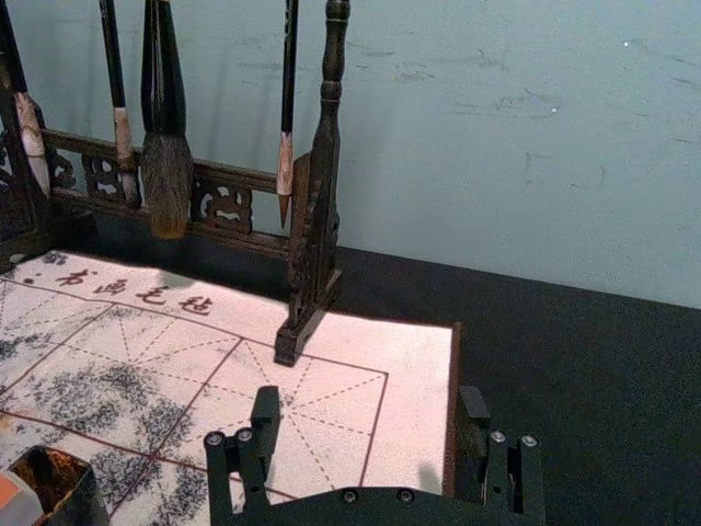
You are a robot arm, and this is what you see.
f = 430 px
Input: Depth-wise, pixel (x=70, y=404) or pixel (x=231, y=60): which comes first? Answer in JSON.
Output: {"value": "pixel (x=70, y=404)"}
Input: Range to pixel (x=330, y=149), in inches? Round it. Answer in JSON.
Output: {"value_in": 10}
Input: Has pixel (x=83, y=378) got more than 20 inches of space between it and the camera? Answer in JSON.
Output: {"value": false}
Input: For this photo, is pixel (x=535, y=180) or pixel (x=307, y=224) closer to the camera? Answer in JSON.
Output: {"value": "pixel (x=307, y=224)"}
Input: Please tell me the depth of pixel (x=571, y=510) as seen from the camera. Measure in inches. Round it. Answer in JSON.
Output: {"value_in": 8}
